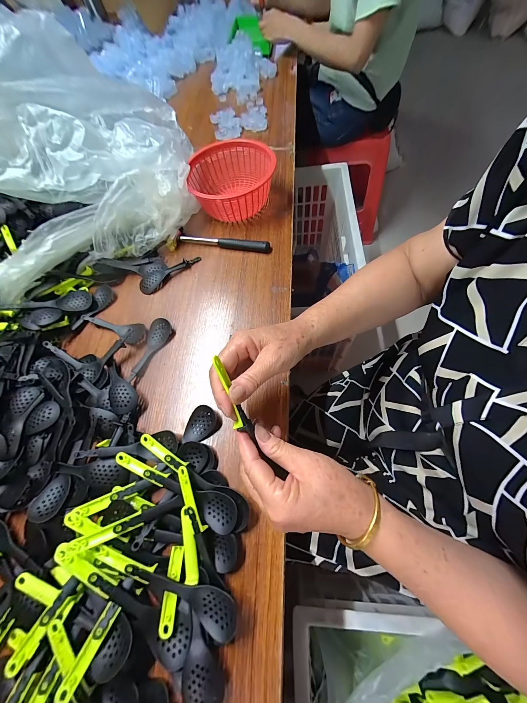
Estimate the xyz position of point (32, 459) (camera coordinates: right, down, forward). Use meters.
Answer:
(-0.330, 0.155, 0.366)

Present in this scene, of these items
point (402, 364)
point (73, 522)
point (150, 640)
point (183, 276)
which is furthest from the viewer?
point (183, 276)

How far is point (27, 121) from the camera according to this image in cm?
38.8

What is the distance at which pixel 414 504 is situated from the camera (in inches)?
14.03

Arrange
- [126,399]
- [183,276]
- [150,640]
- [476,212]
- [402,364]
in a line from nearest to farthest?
[476,212] → [150,640] → [126,399] → [402,364] → [183,276]

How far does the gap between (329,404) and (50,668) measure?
1.582 feet

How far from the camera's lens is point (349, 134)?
3.088 feet

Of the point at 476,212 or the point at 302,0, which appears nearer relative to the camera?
the point at 476,212

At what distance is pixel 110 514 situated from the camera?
1.044ft

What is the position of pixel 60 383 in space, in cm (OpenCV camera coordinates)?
(-31.3, 4.9, 39.6)

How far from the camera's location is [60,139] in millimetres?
376

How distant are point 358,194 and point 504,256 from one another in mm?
1236

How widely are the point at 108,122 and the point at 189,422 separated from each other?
0.59 m

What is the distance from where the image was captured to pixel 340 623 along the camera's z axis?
42.3cm

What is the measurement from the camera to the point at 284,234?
1.682ft

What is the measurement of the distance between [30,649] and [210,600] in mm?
192

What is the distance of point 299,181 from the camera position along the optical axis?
0.92m

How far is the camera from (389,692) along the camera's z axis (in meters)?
0.35

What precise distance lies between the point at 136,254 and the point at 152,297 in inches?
4.26

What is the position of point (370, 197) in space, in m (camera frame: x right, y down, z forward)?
(0.500, -0.718, 1.192)

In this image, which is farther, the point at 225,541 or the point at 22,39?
the point at 22,39

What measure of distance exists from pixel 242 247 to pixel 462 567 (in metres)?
0.52

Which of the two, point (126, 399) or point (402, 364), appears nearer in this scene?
point (126, 399)
